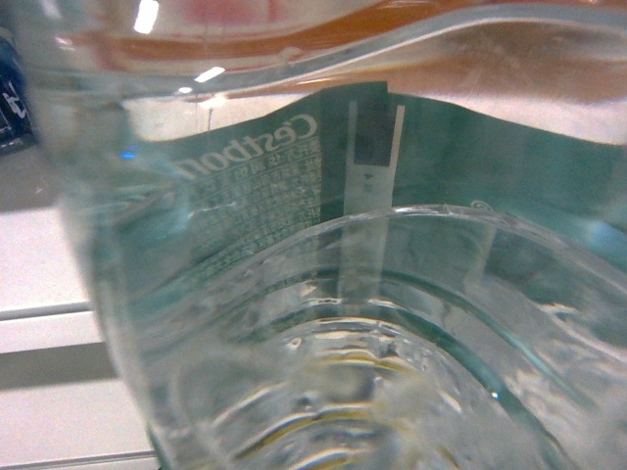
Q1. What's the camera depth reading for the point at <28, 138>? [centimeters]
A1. 48.7 cm

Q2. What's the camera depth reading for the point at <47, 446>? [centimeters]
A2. 51.1 cm

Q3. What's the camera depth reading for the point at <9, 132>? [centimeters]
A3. 47.7 cm

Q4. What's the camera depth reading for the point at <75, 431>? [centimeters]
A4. 51.4 cm

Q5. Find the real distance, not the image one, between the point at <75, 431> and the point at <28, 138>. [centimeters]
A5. 38.5 cm

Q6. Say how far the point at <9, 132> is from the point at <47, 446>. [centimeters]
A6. 40.7 cm

